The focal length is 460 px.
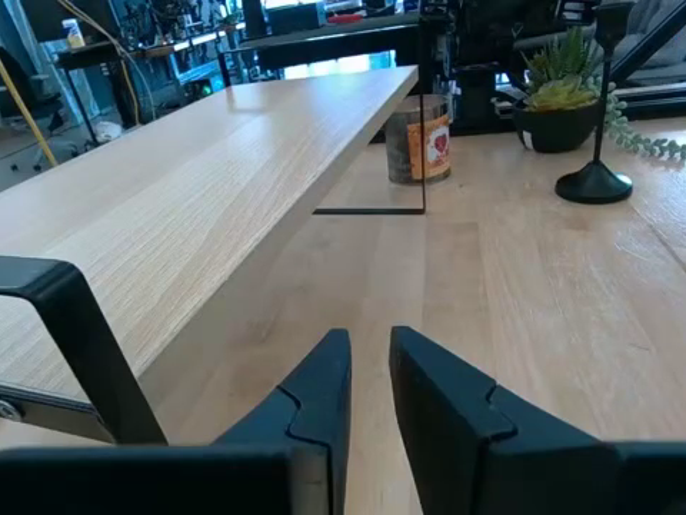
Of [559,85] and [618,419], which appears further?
[559,85]

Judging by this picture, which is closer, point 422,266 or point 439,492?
point 439,492

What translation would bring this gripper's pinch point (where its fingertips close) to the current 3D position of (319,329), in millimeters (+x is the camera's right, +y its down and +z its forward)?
(-23, 35, 242)

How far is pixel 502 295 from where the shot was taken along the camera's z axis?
35.8 centimetres

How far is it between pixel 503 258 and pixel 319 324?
0.553 ft

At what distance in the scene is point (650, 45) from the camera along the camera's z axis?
622 mm

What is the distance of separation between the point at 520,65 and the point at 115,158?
1.849 ft

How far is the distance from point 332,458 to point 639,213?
0.465 m

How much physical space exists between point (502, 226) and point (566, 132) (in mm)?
207

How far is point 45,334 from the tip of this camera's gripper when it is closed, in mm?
94

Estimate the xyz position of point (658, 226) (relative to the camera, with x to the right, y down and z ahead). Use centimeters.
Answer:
(27.1, -2.6, 40.9)

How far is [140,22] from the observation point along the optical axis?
394.2 centimetres

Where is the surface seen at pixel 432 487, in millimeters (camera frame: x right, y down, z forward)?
(15, 38, 77)

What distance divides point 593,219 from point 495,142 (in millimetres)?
253

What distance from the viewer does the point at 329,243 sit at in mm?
468

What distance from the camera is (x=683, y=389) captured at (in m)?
0.262

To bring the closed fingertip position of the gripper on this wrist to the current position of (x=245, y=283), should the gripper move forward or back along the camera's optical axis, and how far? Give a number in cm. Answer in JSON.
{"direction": "forward", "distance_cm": 4.1}

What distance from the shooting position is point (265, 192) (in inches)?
8.02

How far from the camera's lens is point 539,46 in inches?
23.45

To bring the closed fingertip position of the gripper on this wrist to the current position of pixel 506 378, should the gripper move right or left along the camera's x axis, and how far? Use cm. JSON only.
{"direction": "right", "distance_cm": 9.5}

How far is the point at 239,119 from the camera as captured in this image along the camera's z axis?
13.25 inches

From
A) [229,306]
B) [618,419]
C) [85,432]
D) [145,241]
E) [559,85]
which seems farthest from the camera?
[559,85]

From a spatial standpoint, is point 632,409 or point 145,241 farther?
point 632,409

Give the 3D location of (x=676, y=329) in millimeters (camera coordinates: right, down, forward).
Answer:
(213, 46, 302)

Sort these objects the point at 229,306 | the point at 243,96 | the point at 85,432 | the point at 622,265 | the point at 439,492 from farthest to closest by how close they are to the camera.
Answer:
the point at 243,96 > the point at 622,265 > the point at 229,306 > the point at 85,432 > the point at 439,492

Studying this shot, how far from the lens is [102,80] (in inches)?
187.83

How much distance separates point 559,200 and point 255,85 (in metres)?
0.328
